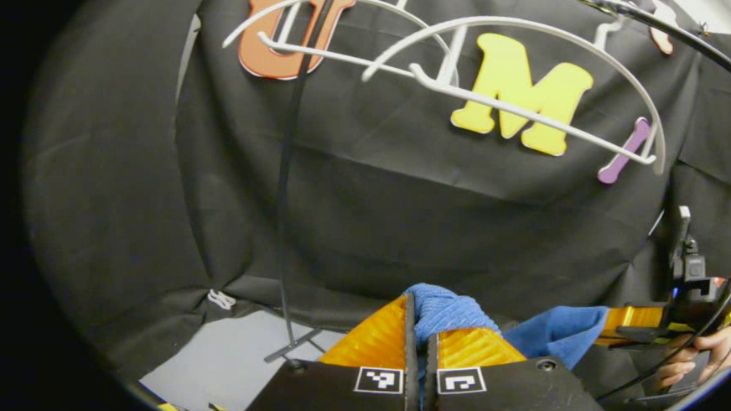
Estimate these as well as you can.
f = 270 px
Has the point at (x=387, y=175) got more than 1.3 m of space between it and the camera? No
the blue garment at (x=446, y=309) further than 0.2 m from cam No
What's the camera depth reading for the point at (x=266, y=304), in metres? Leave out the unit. 1.080
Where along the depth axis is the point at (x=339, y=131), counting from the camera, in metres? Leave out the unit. 0.624
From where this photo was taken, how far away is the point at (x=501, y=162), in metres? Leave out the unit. 0.597
